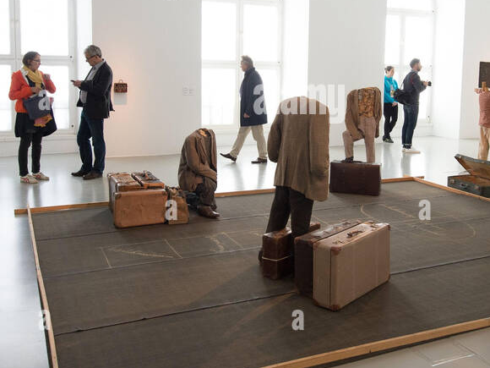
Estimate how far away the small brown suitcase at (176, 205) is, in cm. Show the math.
Edge pixels: (176, 187), (174, 224)
Physical span ≈ 36.6 cm
Span in the image = √((176 − 174)² + (224 − 187)²) = 37 px
Focal length ≈ 590 px
Distance from the camera = focal length × physical span ÷ span in the image = 590 × 36.6 ÷ 37 = 583.6 cm
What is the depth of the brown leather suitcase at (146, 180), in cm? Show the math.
Edge pixels: (131, 173), (164, 188)
Physical span ≈ 37.5 cm
Span in the image = √((164 − 131)² + (188 − 173)²) = 36 px
Distance from the camera = focal length × physical span ÷ span in the image = 590 × 37.5 ÷ 36 = 614.6 cm
